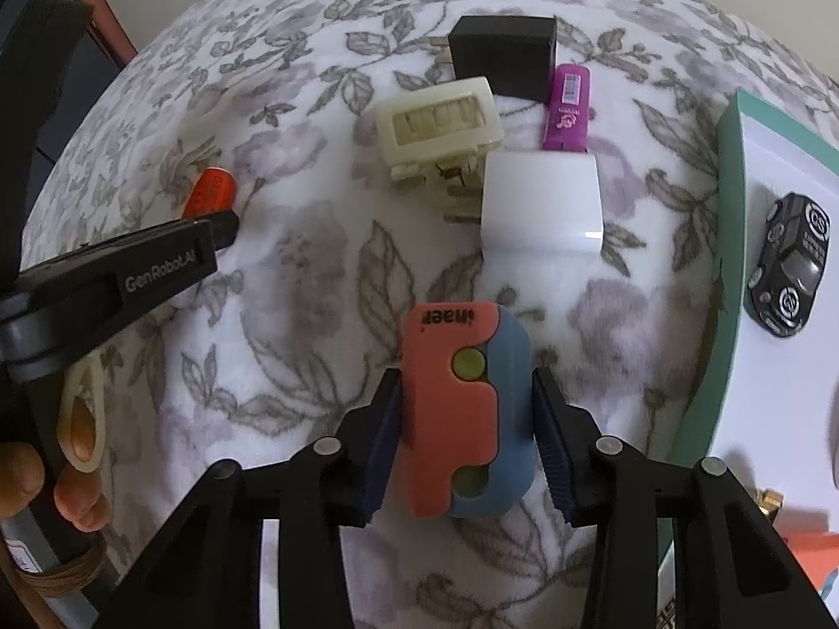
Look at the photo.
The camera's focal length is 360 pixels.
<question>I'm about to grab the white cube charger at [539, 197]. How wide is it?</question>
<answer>4.1 cm</answer>
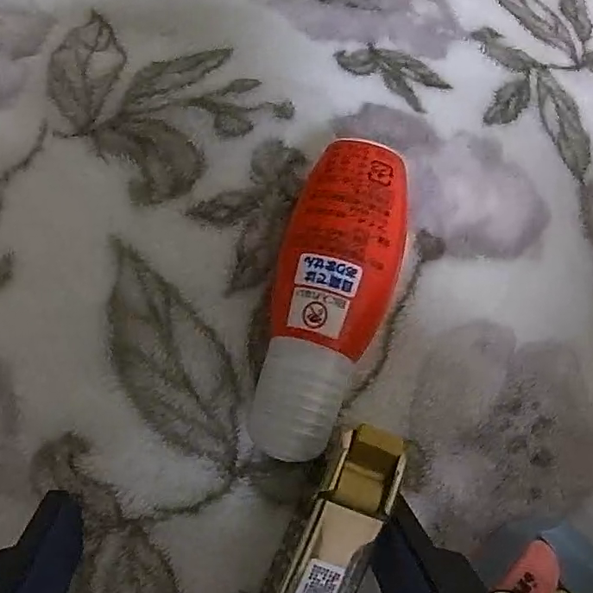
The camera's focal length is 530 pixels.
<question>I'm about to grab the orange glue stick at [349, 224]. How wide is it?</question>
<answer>2.5 cm</answer>
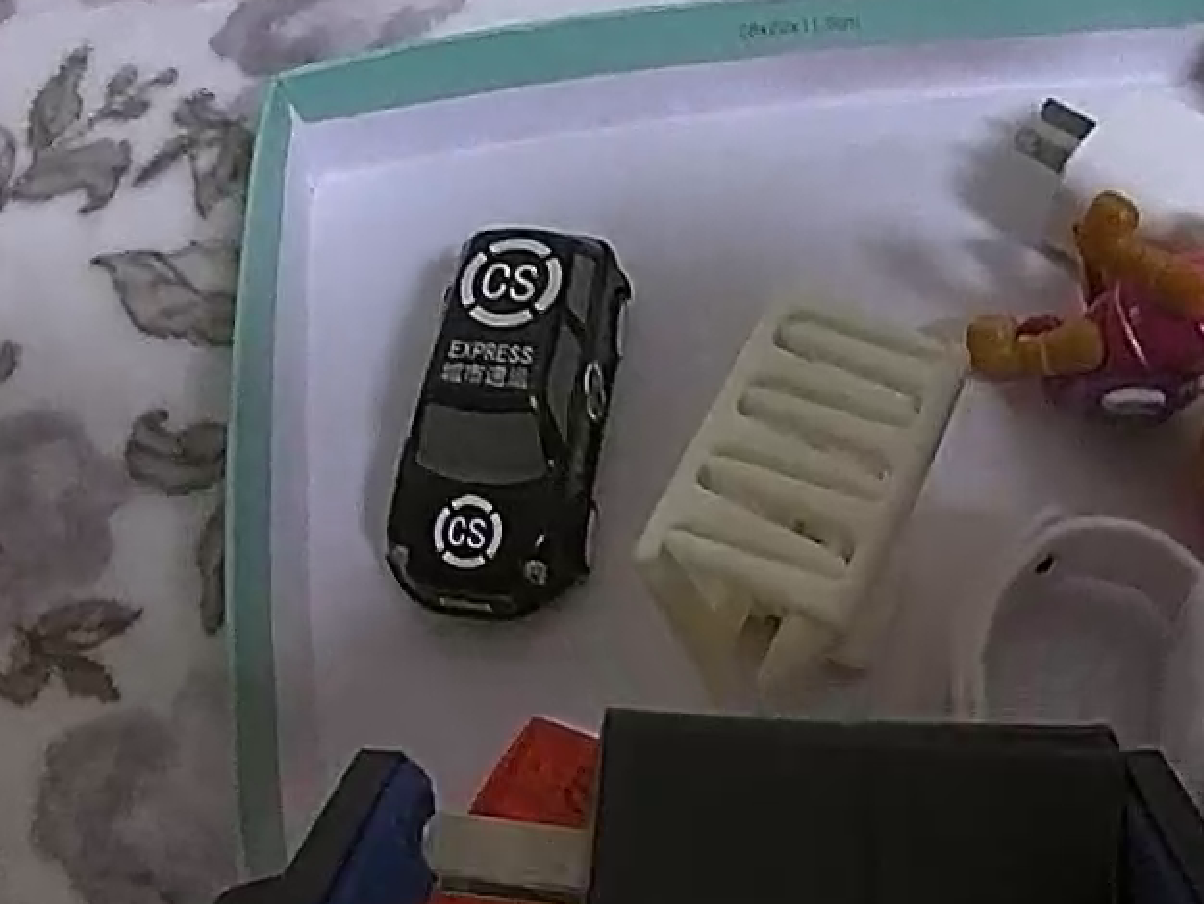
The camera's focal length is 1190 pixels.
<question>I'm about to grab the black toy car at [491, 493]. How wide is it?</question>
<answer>3.2 cm</answer>
